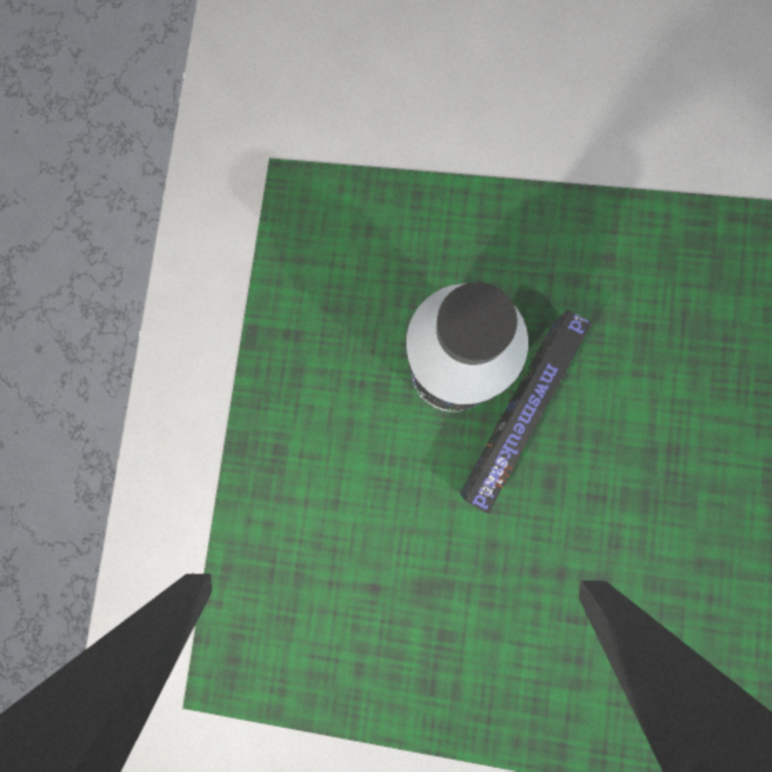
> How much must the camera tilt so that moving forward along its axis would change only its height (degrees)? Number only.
7
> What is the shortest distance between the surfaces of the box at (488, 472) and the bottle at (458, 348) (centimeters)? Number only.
1.4
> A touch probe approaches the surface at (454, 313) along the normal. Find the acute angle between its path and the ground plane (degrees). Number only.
90
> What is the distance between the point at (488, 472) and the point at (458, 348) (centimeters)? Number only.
12.2
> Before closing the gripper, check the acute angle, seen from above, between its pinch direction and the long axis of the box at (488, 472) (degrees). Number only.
61
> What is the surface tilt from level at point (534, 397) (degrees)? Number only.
0
